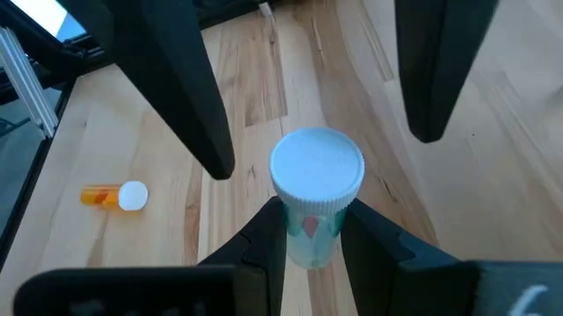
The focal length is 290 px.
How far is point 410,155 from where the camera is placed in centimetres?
21.2

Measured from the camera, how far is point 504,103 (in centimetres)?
20.8

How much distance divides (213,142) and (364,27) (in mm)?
265

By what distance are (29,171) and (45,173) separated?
0.098 ft

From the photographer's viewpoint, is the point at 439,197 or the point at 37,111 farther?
the point at 37,111

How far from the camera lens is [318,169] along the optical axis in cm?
7.8

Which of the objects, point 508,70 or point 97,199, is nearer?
point 508,70

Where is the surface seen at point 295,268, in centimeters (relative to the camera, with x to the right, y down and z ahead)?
(0.6, 7.7, 19.9)

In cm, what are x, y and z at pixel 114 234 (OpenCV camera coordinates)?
(-16.0, 7.1, 26.2)

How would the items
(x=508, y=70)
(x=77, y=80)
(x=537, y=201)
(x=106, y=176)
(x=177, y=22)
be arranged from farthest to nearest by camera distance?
(x=77, y=80) > (x=106, y=176) > (x=508, y=70) > (x=537, y=201) > (x=177, y=22)

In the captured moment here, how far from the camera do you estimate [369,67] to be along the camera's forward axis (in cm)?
26.2

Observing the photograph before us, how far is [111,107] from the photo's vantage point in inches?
14.11

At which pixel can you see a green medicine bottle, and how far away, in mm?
(310, 230), 94 mm

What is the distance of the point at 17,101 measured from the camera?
1.449ft

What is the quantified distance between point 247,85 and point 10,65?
306 mm

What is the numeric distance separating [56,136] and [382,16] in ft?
1.376

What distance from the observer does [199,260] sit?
225 mm

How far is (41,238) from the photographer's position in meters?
0.289
